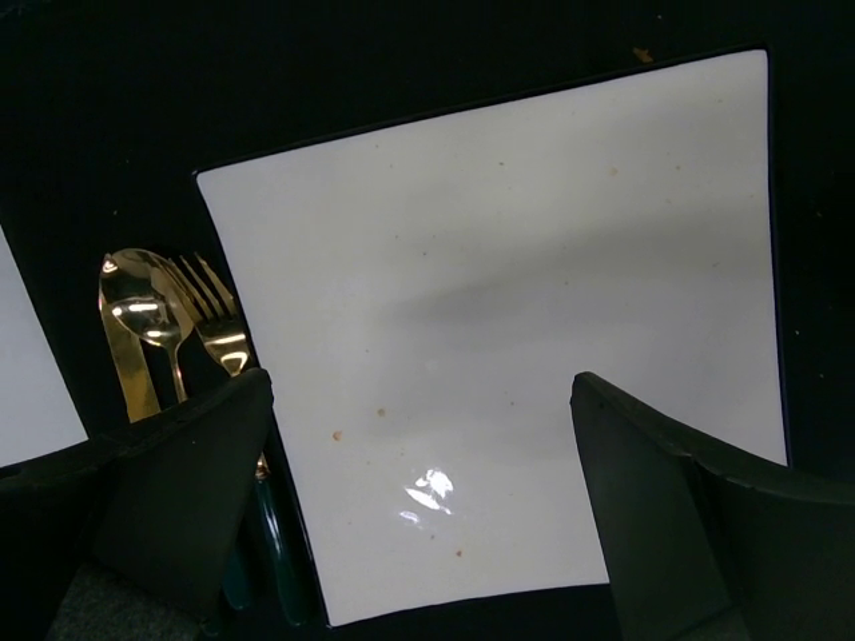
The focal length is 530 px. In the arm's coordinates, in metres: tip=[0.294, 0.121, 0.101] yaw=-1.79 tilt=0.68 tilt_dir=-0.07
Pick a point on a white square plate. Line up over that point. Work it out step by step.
White square plate: pixel (508, 294)
Going straight down, the gripper lands at: (447, 327)
Error right in the picture: about 0.025 m
Error up in the picture: about 0.014 m
Picture right, in the arm's axes = (cos(yaw), sin(yaw)) = (cos(-1.79), sin(-1.79)) = (-0.217, -0.976)
Picture up, in the arm's axes = (-sin(yaw), cos(yaw)) = (0.976, -0.217)
Move = error right * picture right + error up * picture up = 0.025 * (-0.217, -0.976) + 0.014 * (0.976, -0.217) = (0.008, -0.027) m
Target = tip + move = (0.294, 0.121) + (0.008, -0.027) = (0.302, 0.094) m
Distance to move = sqrt(0.008^2 + (-0.027)^2) = 0.028 m
Already lined up (within 0.02 m)? 0.028 >= 0.02, so no
